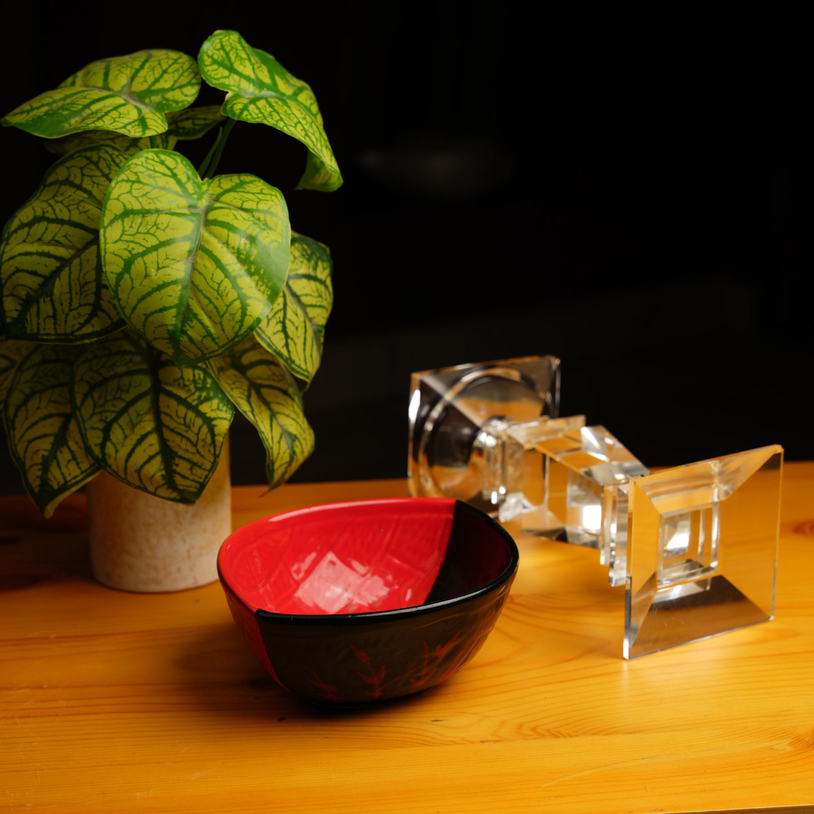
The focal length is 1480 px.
Query: depth of the speckled planter
Result: 28.3 in
Query: Find the depth of the square glass candle holder located at (603, 497).
Result: 27.8 in
